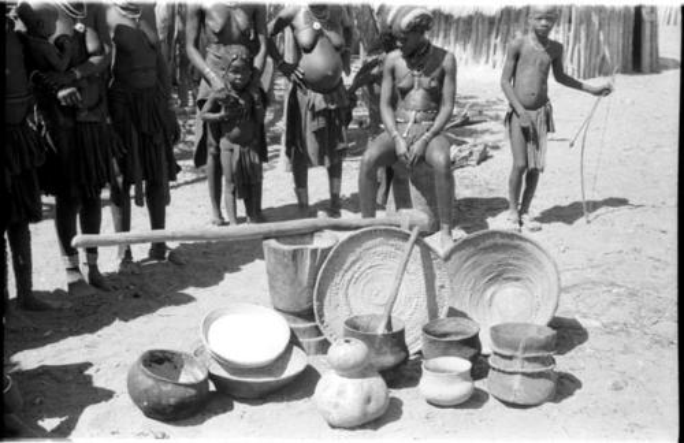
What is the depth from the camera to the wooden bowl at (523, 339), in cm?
431.6
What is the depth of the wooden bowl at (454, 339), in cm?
454.3
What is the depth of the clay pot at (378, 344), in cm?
437.9
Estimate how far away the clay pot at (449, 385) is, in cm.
427.0
